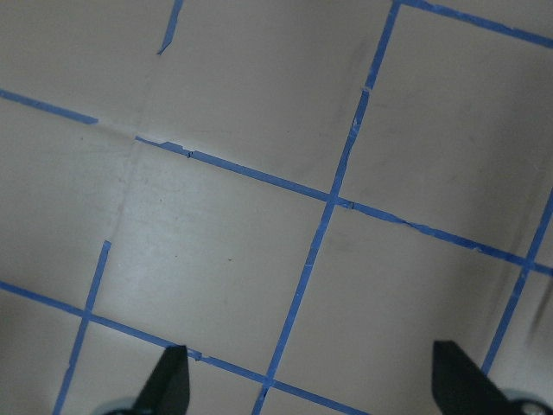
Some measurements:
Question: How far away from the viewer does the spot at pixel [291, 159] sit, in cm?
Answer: It's roughly 47.6 centimetres from the lens.

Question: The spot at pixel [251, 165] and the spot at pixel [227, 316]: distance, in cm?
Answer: That's roughly 18.7 centimetres.

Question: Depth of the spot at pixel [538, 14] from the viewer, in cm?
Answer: Somewhere near 44.2 centimetres.

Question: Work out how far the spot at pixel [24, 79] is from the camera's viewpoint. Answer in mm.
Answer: The depth is 494 millimetres.

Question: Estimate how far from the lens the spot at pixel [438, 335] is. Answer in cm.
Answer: 47.8 centimetres, roughly.

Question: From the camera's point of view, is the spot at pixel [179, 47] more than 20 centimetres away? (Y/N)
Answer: Y.

